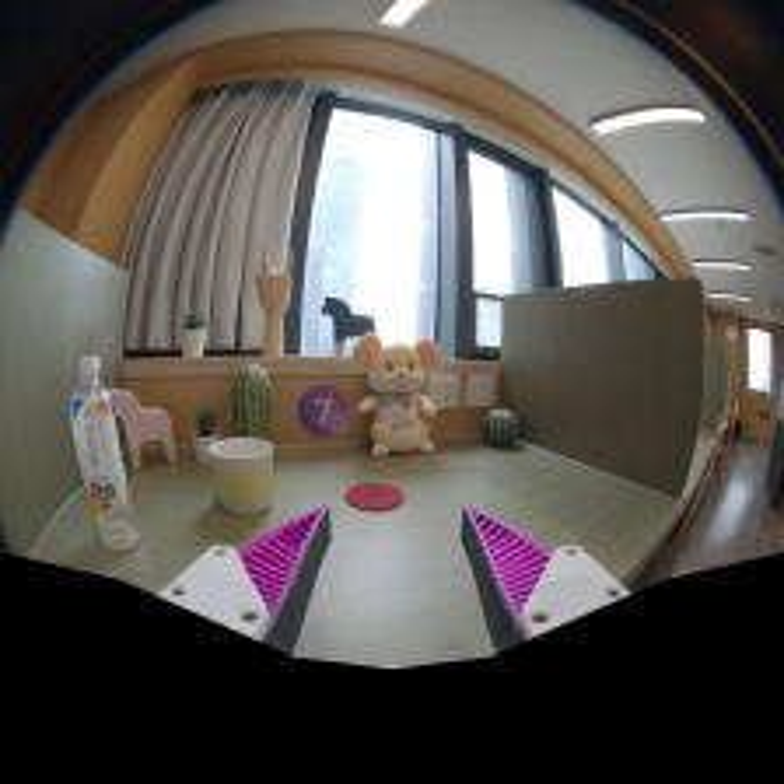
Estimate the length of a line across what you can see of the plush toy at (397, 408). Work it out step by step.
Real span ≈ 22.1 cm
Edge pixels: (397, 344), (397, 449)
Apparent span = 449 - 344 = 105 px
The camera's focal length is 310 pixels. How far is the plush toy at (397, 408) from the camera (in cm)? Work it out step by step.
Depth = focal length × real span / apparent span = 310 × 22.1 / 105 = 65.2 cm
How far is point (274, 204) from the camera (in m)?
0.863
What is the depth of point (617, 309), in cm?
47.3
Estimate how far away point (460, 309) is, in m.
1.360
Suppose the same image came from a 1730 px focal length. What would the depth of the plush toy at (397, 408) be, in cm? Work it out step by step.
Depth = focal length × real span / apparent span = 1730 × 22.1 / 105 = 364.1 cm
